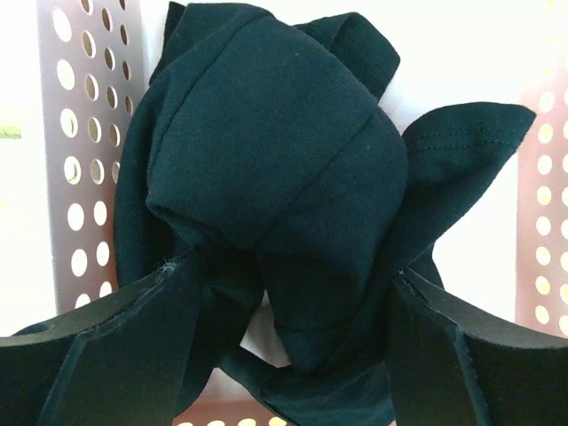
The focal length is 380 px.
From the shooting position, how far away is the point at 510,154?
0.112m

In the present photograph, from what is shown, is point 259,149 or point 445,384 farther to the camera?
point 259,149

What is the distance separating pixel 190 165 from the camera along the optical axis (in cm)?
11.2

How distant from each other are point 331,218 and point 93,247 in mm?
83

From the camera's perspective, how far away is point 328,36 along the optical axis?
0.525ft

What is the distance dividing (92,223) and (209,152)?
53 millimetres

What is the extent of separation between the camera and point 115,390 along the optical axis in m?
0.081

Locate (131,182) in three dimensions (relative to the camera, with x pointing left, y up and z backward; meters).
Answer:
(0.051, 0.010, -0.130)

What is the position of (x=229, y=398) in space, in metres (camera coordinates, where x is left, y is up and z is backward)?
(0.028, -0.096, -0.198)

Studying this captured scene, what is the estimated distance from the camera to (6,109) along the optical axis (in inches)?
7.25

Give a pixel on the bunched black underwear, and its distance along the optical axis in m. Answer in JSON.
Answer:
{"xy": [286, 151], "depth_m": 0.106}

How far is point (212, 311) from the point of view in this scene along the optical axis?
153 millimetres

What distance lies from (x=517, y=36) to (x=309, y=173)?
0.166 m

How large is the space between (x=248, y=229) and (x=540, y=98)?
0.537 ft

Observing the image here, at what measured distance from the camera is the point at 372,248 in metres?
0.112

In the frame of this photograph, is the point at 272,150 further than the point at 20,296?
No

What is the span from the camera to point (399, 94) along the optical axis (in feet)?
0.631
